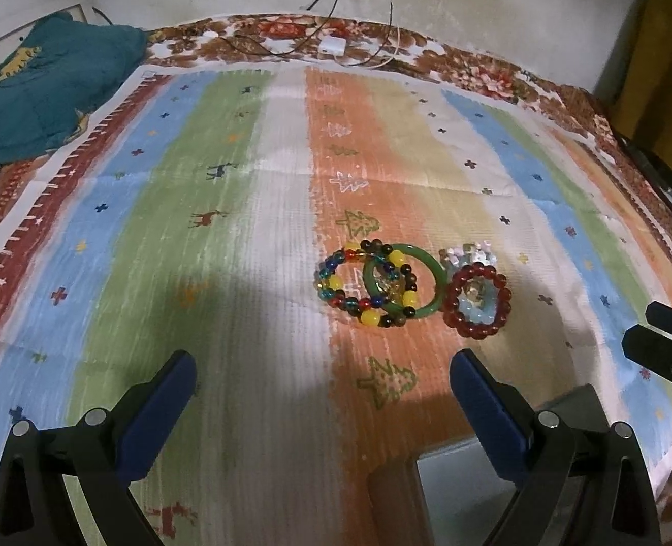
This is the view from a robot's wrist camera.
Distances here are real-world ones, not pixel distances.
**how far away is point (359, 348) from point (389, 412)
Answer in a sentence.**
Measured in 3D, the distance from point (389, 412) to point (359, 348) is 5.0 cm.

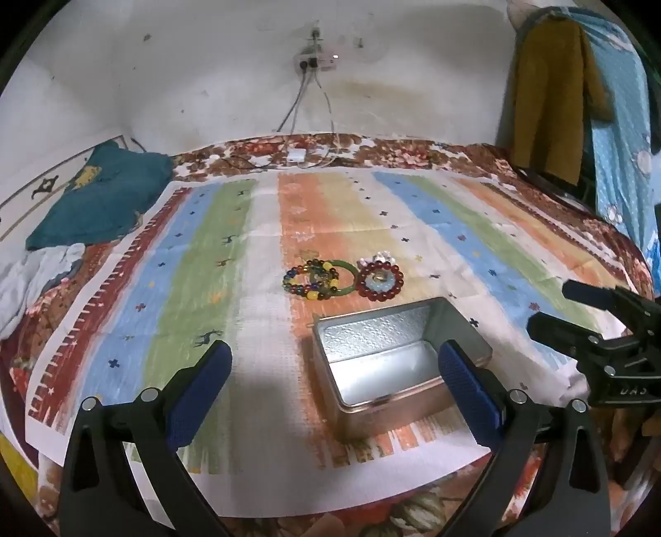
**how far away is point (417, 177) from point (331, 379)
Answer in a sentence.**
Measured in 3D, the distance from point (331, 379) to point (417, 177) is 85.9 cm.

